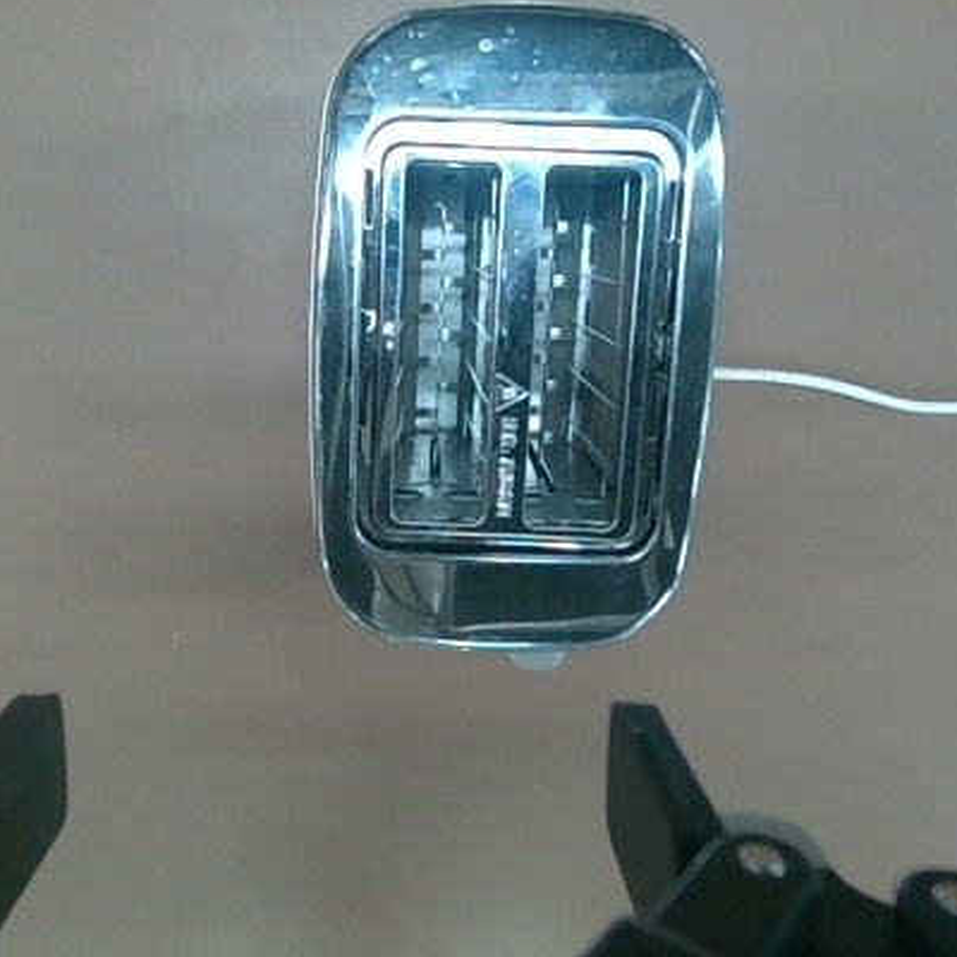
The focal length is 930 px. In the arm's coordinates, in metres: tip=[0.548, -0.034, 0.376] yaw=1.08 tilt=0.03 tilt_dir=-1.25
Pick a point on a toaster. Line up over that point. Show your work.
Toaster: at (515, 362)
Where the gripper would land: (384, 467)
Gap right in the picture: about 0.051 m
Gap up in the picture: about 0.041 m
Picture right, in the arm's axes = (cos(yaw), sin(yaw)) = (cos(1.08), sin(1.08)) = (0.471, 0.882)
Picture up, in the arm's axes = (-sin(yaw), cos(yaw)) = (-0.882, 0.471)
Move = gap right * picture right + gap up * picture up = 0.051 * (0.471, 0.882) + 0.041 * (-0.882, 0.471) = (-0.012, 0.064) m
Goal = tip + move = (0.548, -0.034) + (-0.012, 0.064) = (0.536, 0.030) m
Distance to move = sqrt((-0.012)^2 + 0.064^2) = 0.065 m
Already lined up (within 0.02 m)? 0.065 >= 0.02, so no
